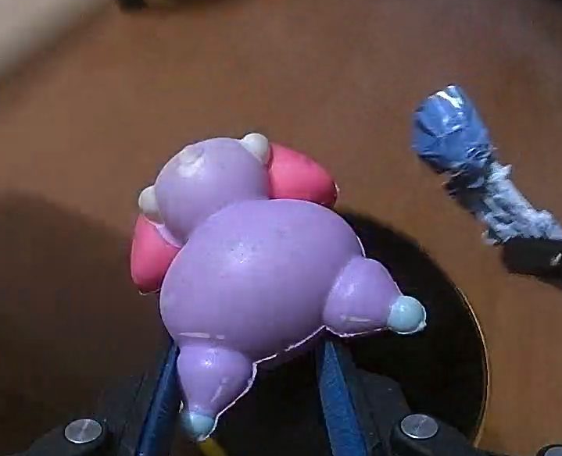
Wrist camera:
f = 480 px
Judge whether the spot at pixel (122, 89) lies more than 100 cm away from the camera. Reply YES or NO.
NO
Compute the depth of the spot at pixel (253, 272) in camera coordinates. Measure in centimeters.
9.7 cm
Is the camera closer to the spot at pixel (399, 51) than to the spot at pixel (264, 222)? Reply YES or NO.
NO
